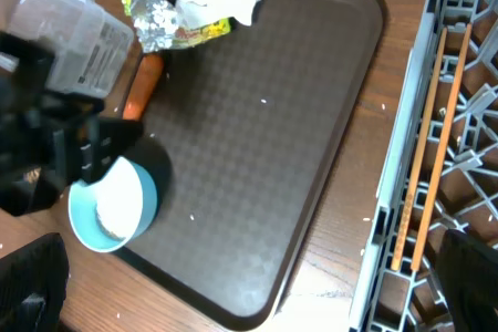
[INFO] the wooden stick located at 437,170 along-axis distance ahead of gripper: 9 inches.
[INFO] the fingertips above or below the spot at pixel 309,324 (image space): Above.
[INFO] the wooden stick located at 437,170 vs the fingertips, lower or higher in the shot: Higher.
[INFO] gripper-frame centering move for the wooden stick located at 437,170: 7 inches to the right / 4 inches down.
